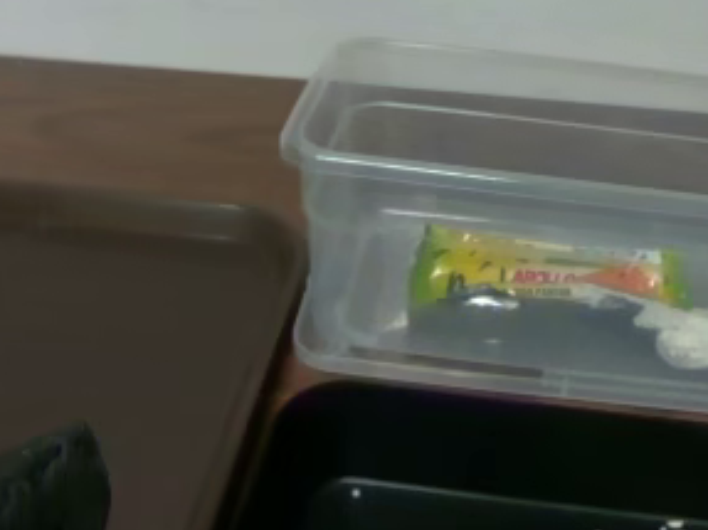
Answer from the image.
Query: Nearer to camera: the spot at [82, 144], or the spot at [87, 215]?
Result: the spot at [87, 215]
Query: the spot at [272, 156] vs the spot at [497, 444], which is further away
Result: the spot at [272, 156]
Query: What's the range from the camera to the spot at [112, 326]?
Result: 37.8 cm
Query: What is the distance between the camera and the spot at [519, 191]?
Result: 30.3 cm
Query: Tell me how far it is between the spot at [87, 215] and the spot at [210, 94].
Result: 17.5 cm
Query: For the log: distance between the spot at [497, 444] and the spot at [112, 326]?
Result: 18.4 cm
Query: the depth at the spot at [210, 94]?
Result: 58.5 cm
